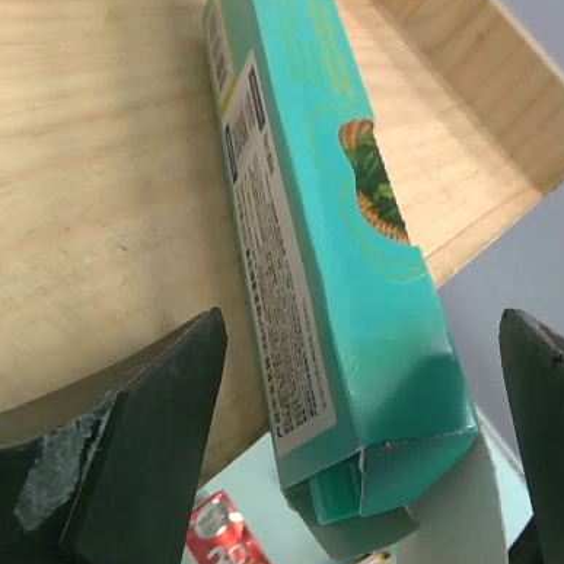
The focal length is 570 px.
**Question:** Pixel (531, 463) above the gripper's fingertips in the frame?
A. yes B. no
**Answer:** B.

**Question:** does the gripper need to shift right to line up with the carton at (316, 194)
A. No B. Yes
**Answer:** A.

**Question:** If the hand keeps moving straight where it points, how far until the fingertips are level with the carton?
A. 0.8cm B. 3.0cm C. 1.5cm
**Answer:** B.

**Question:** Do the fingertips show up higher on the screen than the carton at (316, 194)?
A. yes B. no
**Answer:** B.

